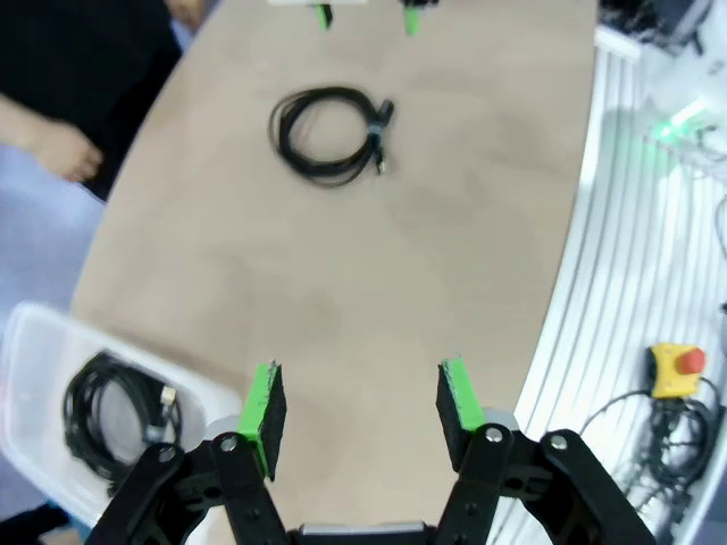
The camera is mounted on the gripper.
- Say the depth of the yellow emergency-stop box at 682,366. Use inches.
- Approx. 18 inches.
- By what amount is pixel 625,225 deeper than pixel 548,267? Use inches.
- Approx. 5 inches.
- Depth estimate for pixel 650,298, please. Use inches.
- Approx. 22 inches.
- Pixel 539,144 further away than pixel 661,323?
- No.
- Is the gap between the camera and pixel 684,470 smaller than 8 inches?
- No.
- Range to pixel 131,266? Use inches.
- Approx. 19 inches.
